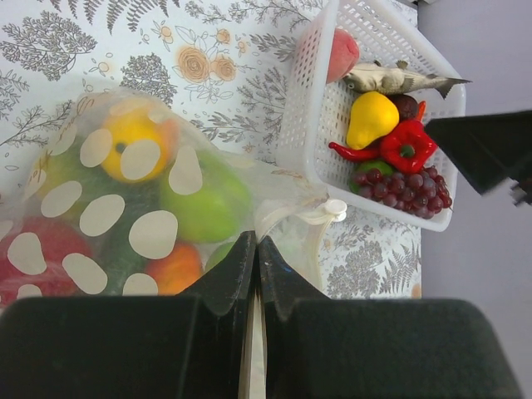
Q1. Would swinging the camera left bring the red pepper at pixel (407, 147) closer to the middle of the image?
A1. no

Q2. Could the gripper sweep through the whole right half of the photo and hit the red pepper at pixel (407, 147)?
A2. yes

